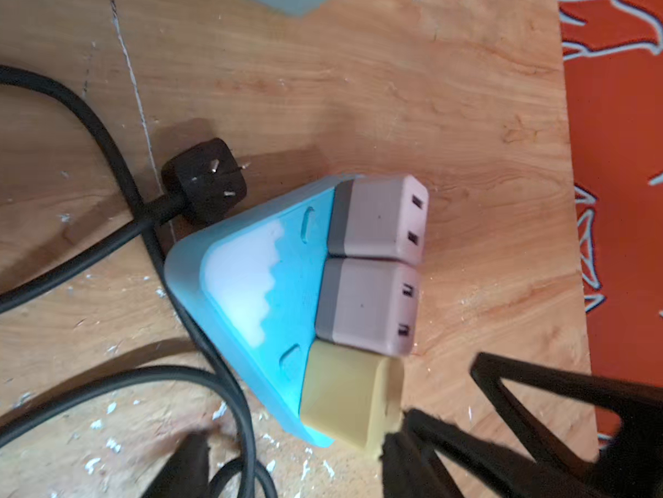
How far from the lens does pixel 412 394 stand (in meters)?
0.311

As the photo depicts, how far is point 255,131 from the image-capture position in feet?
0.716

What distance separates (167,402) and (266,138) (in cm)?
15.0

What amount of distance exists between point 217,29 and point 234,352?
16.7 cm

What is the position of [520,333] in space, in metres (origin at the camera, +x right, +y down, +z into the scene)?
(0.202, 0.086, 0.435)

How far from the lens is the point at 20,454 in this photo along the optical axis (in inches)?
5.61

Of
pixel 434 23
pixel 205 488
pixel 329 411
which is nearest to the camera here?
pixel 205 488

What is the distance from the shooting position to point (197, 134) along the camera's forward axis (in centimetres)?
19.5

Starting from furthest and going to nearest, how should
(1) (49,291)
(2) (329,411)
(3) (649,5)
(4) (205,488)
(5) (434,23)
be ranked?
1. (3) (649,5)
2. (5) (434,23)
3. (2) (329,411)
4. (1) (49,291)
5. (4) (205,488)

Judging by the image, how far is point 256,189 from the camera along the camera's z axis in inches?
8.62

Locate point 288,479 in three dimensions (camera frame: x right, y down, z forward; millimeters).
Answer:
(-28, 134, 232)

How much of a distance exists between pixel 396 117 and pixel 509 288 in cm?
22.6

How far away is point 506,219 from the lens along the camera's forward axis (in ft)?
1.381

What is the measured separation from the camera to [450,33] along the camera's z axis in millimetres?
356

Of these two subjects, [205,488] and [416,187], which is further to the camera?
[416,187]

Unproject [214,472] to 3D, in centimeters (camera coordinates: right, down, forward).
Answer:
(-6.6, 11.5, 20.1)

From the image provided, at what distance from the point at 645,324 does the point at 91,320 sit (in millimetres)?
685

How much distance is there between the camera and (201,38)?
0.643 ft

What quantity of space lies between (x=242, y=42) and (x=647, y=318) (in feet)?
2.092

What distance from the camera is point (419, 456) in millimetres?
85

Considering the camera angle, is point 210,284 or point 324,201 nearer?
point 210,284

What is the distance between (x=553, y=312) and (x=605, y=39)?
370 mm

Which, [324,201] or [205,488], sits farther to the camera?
[324,201]
